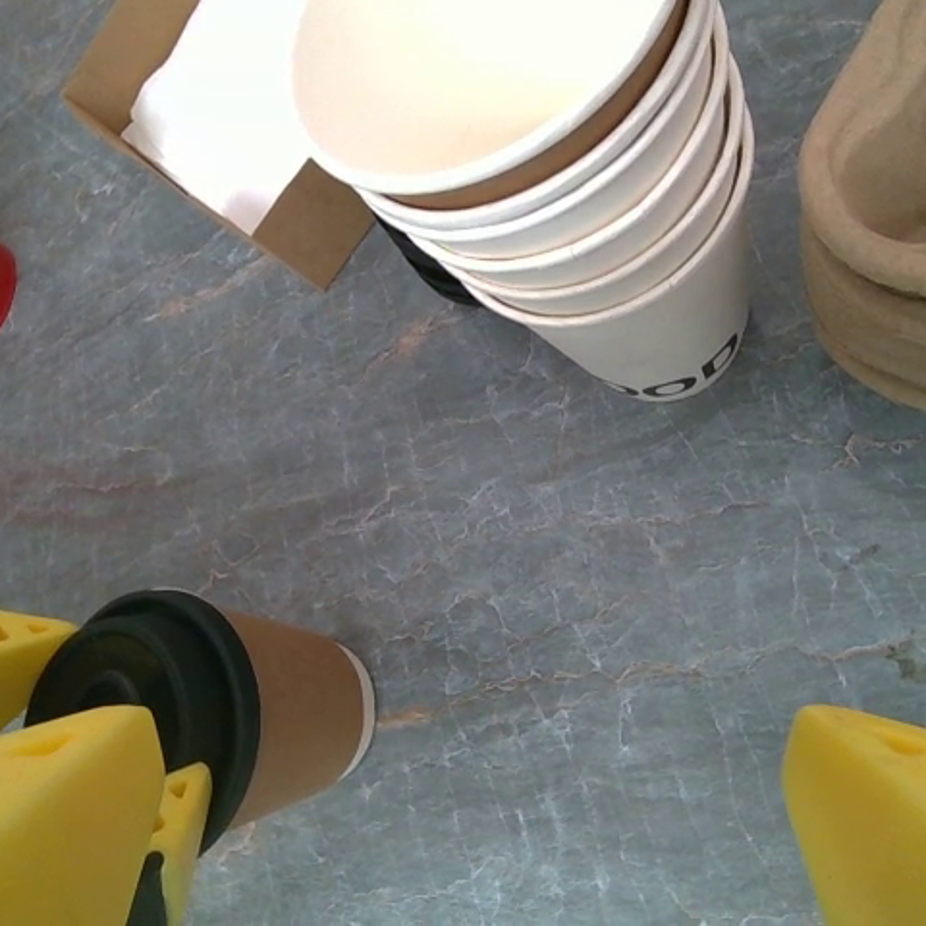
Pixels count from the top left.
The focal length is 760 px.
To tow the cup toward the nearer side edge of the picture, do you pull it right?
No.
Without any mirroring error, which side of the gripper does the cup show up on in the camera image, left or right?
Left.
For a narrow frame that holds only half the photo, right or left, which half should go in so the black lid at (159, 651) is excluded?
Right.
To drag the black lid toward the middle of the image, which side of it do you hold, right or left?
Right.
